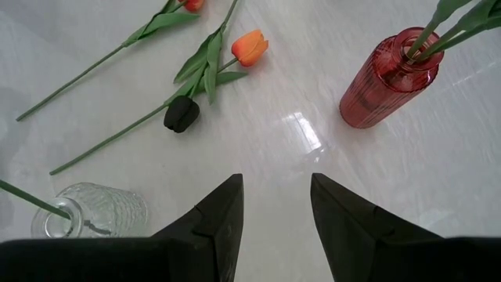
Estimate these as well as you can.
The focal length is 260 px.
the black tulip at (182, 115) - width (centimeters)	3.3
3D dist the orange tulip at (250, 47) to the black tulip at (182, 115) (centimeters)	11.6
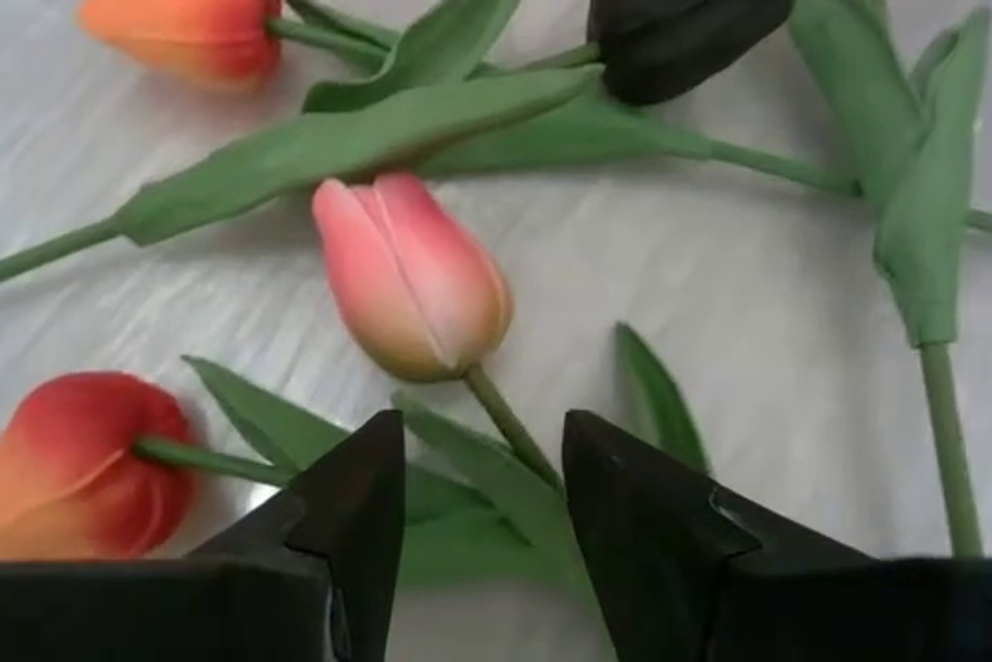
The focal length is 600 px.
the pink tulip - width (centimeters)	2.9
